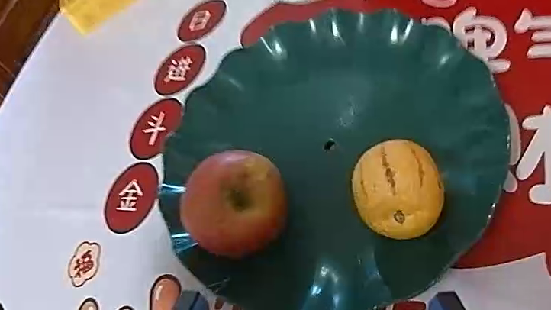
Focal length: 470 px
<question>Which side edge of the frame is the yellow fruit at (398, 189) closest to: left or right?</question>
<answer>Right</answer>
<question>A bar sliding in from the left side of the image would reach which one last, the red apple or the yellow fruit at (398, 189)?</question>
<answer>The yellow fruit</answer>
